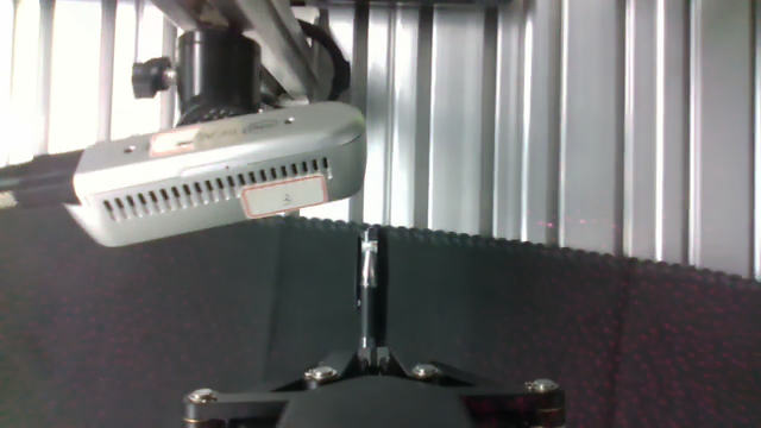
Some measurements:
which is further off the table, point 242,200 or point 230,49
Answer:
Point 242,200 is higher.
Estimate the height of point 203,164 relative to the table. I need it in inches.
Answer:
Its height is 7.2in.
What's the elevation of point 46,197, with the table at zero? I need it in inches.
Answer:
It's 7.4in up.
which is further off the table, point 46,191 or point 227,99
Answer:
It's point 46,191.
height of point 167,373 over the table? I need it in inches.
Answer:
It's 0.0in up.
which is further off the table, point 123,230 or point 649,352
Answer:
It's point 123,230.
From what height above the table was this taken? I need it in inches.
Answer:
It's 12.9in up.
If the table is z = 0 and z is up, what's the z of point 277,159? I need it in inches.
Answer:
It's 7.1in up.
